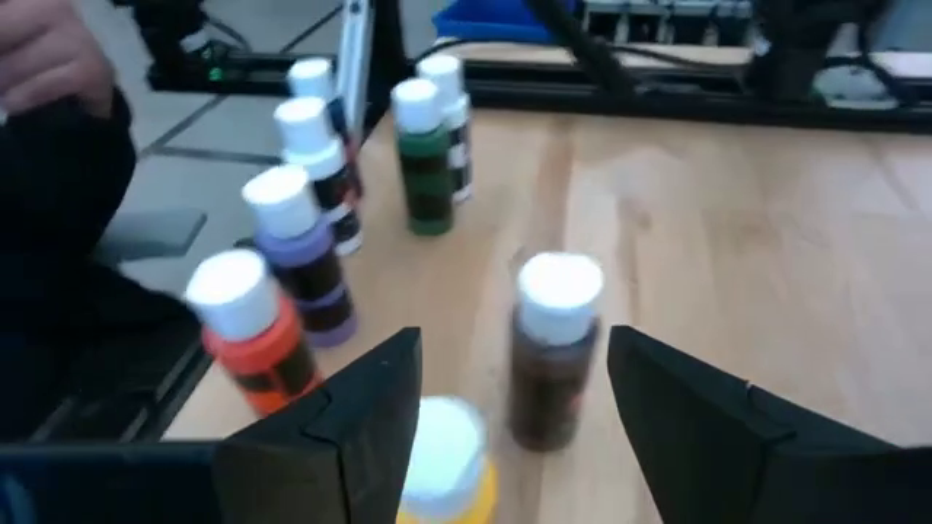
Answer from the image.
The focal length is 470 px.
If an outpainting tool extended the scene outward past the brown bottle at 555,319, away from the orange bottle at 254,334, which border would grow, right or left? right
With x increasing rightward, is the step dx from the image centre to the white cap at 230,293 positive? no
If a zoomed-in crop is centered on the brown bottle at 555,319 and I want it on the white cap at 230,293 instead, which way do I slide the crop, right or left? left
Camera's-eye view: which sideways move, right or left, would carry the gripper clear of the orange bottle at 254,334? right
